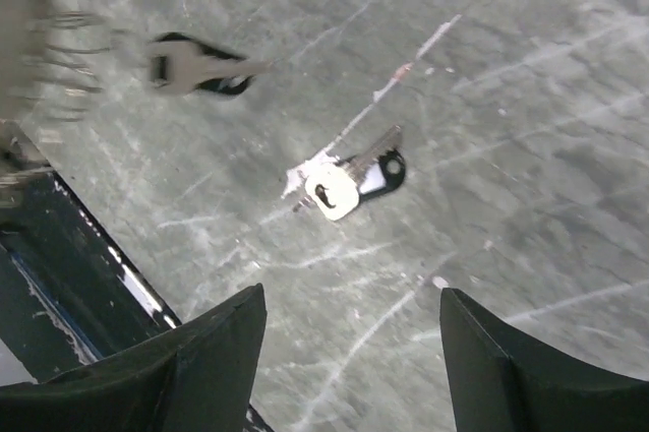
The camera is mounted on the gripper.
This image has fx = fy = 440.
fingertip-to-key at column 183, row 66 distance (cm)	16.0
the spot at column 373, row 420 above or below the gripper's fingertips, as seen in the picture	below
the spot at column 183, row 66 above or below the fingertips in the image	above
